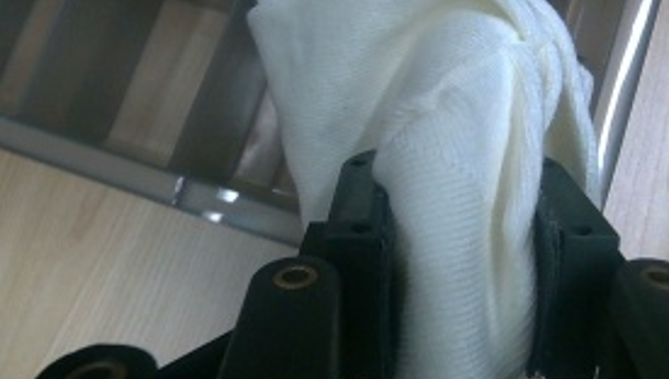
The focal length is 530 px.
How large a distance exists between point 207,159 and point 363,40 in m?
0.112

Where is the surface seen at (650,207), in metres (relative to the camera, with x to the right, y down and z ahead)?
(0.124, 0.007, 0.194)

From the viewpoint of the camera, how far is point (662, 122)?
0.644ft

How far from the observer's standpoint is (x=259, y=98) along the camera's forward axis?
8.87 inches

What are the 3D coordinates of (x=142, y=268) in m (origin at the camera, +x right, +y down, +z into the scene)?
(-0.078, 0.032, 0.228)

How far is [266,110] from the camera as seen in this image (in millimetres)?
225

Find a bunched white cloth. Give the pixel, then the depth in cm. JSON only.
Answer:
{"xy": [431, 115], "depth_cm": 8.4}

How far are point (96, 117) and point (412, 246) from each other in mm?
187

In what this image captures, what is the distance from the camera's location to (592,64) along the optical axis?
5.77 inches

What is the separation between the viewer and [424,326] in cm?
8.1

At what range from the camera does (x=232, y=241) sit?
8.75 inches

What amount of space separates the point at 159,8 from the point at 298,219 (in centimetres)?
15.8

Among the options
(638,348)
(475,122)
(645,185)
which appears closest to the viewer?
(638,348)

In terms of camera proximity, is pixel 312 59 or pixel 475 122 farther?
pixel 312 59

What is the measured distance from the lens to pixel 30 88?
7.62 inches

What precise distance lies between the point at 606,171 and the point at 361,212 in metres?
0.075

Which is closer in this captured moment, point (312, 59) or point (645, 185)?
point (312, 59)

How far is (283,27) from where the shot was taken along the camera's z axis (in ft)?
0.368
